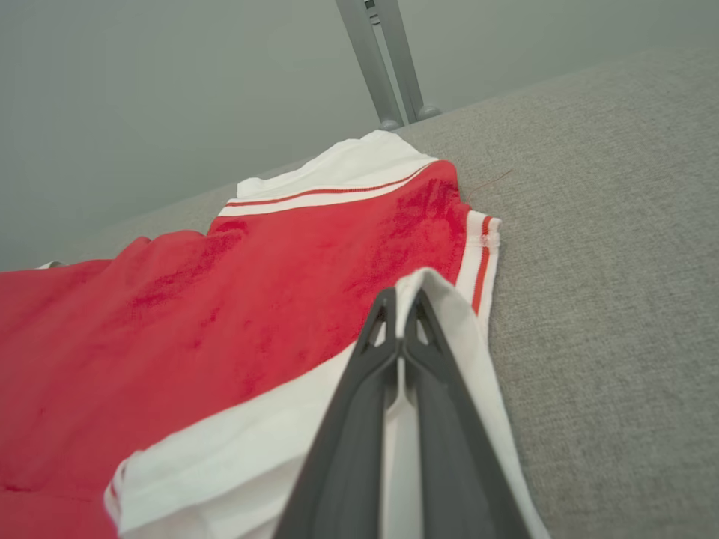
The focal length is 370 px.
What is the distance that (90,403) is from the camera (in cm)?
19.1

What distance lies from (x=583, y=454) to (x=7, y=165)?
0.941 metres

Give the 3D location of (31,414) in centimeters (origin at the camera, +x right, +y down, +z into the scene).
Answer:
(-17.8, 7.9, 20.6)

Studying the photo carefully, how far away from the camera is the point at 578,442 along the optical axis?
0.111 meters

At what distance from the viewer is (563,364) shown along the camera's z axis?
12.8 centimetres

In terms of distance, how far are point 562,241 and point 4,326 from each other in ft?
1.257

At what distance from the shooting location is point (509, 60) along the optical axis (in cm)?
53.3

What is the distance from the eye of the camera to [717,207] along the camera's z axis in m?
0.145

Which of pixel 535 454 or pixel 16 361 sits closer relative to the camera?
pixel 535 454

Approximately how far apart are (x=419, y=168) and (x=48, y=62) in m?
0.650

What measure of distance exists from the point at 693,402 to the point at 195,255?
25.3 centimetres

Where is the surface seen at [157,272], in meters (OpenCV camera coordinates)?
(-0.124, 0.002, 0.238)

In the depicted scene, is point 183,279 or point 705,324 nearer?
point 705,324

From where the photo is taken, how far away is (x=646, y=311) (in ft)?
0.421

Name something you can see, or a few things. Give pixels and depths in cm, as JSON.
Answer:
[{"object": "metal post", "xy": [401, 60], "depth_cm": 55.4}, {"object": "pale wall", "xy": [95, 96], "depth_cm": 59.8}]

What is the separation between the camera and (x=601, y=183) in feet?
0.584

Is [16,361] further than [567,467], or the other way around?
[16,361]

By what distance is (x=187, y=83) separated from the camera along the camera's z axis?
1.907 feet
